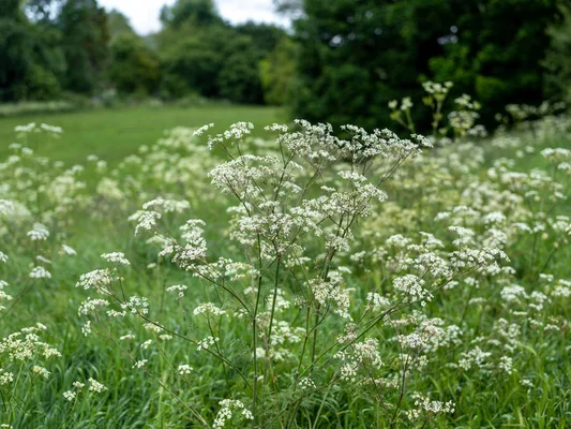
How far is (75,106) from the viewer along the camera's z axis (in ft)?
152

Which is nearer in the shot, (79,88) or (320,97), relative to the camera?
(320,97)

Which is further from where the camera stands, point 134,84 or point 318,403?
point 134,84

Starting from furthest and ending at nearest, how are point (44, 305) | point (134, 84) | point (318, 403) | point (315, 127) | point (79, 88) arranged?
1. point (134, 84)
2. point (79, 88)
3. point (44, 305)
4. point (318, 403)
5. point (315, 127)

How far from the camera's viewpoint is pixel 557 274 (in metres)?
5.78

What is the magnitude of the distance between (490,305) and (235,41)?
2596 inches

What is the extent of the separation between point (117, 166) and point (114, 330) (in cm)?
1748

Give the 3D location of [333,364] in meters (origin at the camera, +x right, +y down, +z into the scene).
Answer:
(0.32, 0.99, 3.98)

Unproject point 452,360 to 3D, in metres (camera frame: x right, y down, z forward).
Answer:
(1.21, 1.06, 4.34)

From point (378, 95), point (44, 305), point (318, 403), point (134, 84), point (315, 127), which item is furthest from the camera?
point (134, 84)

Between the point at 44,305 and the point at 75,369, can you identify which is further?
the point at 44,305

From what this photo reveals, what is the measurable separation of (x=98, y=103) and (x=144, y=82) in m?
15.7

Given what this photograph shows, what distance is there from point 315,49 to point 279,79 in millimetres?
33295

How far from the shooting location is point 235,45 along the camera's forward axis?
6704cm

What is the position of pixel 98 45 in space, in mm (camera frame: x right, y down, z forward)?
(-20010, -18007, 63723)

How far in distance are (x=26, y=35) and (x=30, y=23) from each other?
438 cm

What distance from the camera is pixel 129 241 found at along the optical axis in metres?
6.84

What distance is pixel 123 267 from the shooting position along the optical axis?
646 centimetres

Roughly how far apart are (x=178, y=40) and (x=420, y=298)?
8048 cm

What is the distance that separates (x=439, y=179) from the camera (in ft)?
21.0

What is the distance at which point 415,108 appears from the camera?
2093 centimetres

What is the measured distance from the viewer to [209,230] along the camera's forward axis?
24.5 ft

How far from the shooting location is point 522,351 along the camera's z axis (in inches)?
169
